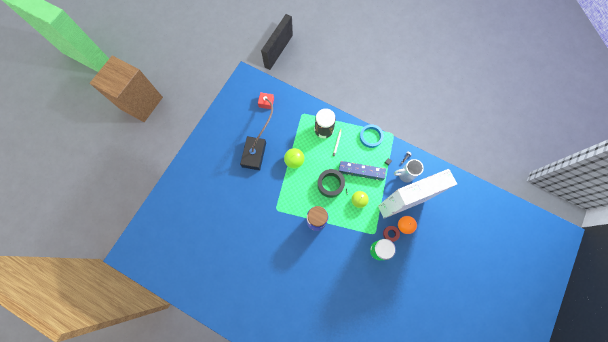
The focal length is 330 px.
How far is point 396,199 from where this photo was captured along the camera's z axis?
43.34 inches

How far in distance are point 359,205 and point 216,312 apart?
0.673 meters

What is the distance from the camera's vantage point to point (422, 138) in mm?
2392

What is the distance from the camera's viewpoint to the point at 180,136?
240.6cm

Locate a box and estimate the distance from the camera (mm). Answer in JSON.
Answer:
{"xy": [362, 170], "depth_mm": 1348}

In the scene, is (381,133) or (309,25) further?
(309,25)

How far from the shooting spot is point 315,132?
1417 millimetres

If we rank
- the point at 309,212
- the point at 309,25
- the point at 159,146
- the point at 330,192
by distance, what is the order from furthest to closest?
1. the point at 309,25
2. the point at 159,146
3. the point at 330,192
4. the point at 309,212

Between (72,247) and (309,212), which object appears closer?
(309,212)

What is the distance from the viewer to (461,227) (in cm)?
132.3

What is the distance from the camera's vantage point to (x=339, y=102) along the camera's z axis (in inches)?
97.44

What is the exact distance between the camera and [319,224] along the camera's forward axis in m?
1.193

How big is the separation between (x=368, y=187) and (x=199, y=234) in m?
0.706

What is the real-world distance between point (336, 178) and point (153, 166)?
153.8cm

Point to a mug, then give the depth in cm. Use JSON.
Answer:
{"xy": [412, 168], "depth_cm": 136.8}

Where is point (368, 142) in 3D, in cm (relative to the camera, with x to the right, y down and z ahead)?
(27.2, -11.8, 139.8)

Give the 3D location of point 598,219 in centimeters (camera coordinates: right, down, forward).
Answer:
(186.2, 30.7, 210.5)

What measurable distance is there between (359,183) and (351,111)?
1192mm

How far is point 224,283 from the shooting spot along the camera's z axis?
127.0cm
